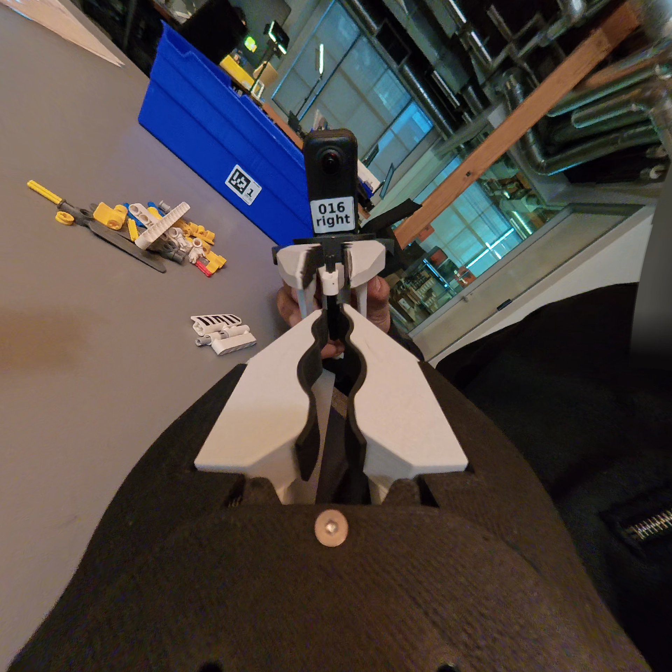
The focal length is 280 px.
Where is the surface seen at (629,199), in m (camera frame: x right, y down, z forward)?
(2.616, -1.217, 2.516)

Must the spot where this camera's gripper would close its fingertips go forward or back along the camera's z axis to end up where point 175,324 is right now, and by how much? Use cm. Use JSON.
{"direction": "forward", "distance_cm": 2.7}

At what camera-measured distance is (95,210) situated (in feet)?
0.620

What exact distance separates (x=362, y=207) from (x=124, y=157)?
1.404m

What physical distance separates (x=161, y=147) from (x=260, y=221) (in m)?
0.138

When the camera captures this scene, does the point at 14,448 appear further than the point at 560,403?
No

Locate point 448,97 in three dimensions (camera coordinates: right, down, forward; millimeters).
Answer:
(1803, -3804, 4503)

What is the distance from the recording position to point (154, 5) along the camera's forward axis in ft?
5.699

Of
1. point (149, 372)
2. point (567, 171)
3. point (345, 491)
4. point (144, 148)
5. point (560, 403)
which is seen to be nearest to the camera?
point (149, 372)

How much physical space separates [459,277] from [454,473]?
5.456 m

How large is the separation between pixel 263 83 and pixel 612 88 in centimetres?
342.2

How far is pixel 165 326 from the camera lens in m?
0.173

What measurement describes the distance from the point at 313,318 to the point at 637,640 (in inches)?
8.68

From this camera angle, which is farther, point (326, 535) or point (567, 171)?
point (567, 171)

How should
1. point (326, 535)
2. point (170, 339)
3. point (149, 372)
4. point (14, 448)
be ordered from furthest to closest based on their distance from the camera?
point (170, 339) → point (149, 372) → point (14, 448) → point (326, 535)

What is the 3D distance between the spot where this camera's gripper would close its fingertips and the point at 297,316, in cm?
9.8

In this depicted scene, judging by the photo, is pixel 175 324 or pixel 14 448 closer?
pixel 14 448

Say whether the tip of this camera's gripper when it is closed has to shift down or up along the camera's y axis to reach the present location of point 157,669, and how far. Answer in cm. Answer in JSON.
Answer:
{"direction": "down", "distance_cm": 5.7}

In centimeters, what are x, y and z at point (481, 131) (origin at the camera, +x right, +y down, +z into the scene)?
(195.9, -276.1, 379.9)

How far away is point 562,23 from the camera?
6.615ft

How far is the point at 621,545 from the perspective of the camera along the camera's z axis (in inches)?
6.22

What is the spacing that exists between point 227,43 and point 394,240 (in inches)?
68.15

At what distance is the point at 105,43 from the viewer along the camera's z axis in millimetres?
454

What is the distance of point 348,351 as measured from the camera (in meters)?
0.105

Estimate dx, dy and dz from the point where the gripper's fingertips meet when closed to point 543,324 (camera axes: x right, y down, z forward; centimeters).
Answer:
(21.5, 0.2, 14.0)

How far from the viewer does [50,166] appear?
0.626ft

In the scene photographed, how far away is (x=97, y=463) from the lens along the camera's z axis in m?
0.108
